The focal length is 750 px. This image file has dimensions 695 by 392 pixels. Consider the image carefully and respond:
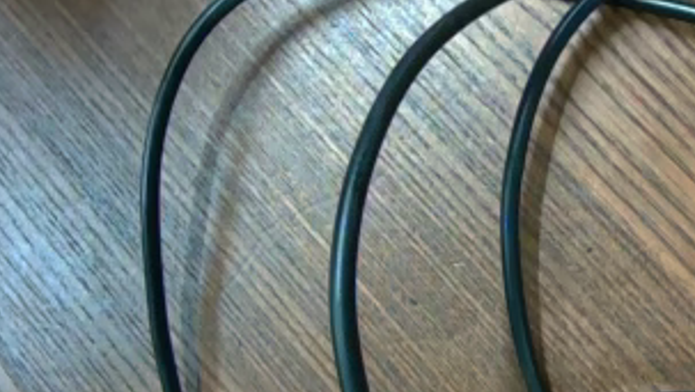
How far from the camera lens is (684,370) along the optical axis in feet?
0.417

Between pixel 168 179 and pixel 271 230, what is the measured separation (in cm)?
2.6

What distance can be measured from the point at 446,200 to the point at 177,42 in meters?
0.069

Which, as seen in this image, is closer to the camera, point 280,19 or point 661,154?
point 661,154

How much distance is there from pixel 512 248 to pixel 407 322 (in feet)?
0.085

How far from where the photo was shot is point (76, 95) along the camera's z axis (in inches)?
7.03

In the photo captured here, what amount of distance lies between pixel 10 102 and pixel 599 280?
5.38 inches

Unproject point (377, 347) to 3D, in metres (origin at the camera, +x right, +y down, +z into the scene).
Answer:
(0.006, 0.030, 0.148)

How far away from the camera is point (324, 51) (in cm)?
15.9

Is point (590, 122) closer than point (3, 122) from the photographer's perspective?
Yes

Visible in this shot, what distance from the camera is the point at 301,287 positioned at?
15.5 centimetres

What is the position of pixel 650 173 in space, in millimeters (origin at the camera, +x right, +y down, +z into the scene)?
(57, -4, 133)

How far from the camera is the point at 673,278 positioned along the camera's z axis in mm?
129

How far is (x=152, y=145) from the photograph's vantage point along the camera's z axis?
164 mm

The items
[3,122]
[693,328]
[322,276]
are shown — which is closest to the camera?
[693,328]

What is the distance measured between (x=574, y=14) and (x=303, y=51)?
57 mm

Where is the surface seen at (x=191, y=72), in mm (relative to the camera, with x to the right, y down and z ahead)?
(-32, -26, 169)

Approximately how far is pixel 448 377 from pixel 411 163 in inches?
1.68

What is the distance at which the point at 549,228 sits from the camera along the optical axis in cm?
13.9

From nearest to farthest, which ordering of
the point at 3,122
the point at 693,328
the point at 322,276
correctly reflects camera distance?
the point at 693,328
the point at 322,276
the point at 3,122

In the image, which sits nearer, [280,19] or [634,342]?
[634,342]

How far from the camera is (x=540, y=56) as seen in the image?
138mm

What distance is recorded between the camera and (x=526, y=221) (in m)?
0.140
